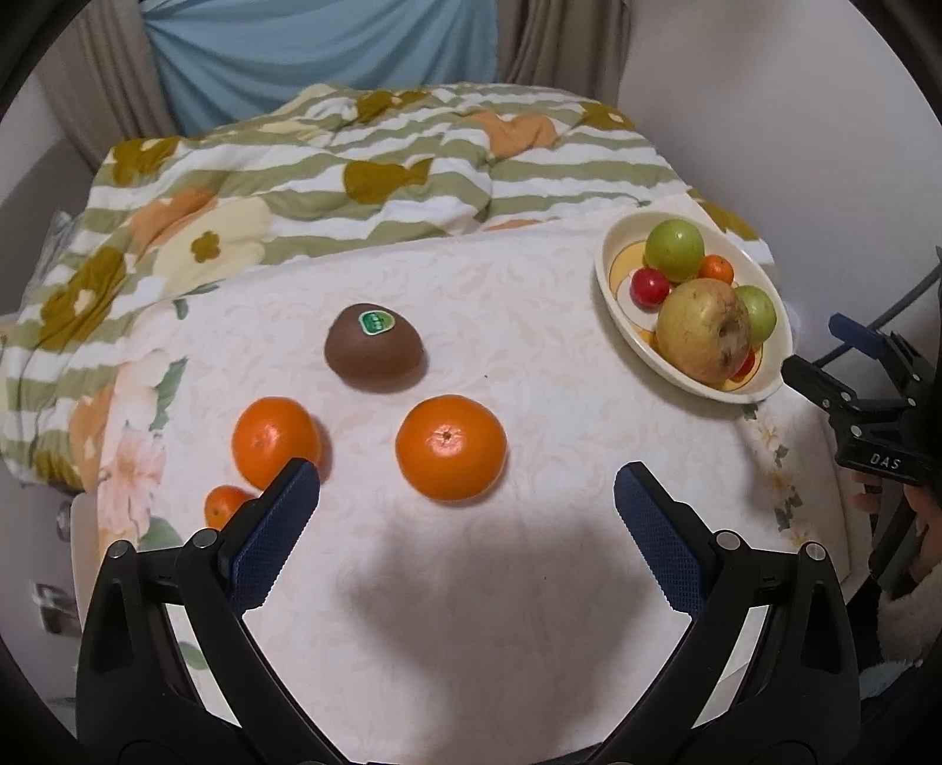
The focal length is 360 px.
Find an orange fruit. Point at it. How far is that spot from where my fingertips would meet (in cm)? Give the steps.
Where the fingertips would meet: pixel (467, 455), depth ≈ 13.1 cm
Orange fruit: pixel (449, 442), depth ≈ 17.2 cm
Forward = object depth − fingertip depth = 17.2 − 13.1 = 4.1 cm
Right of the fingertips ≈ -0.9 cm
Down from the fingertips ≈ 0.4 cm
Straight-line distance = √(forward² + right² + down²) = √(4.1² + (-0.9)² + 0.4²) = 4.2 cm
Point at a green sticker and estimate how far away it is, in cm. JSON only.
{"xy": [374, 322], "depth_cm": 21.4}
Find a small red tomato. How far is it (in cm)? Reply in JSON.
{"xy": [649, 285], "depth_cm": 25.0}
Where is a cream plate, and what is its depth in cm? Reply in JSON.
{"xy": [633, 229], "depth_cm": 29.0}
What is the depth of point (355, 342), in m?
0.21
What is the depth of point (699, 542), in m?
0.06
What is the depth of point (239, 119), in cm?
98.1
